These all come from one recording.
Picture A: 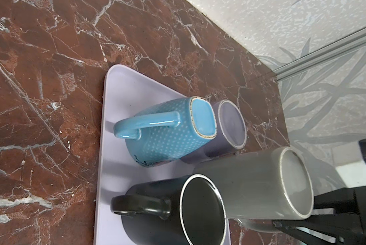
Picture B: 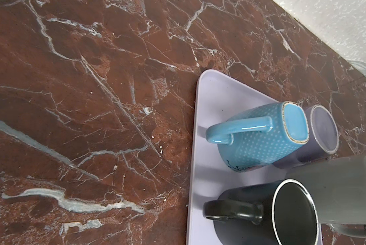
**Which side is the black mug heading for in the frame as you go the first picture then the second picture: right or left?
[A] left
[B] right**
B

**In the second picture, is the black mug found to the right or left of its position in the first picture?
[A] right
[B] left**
A

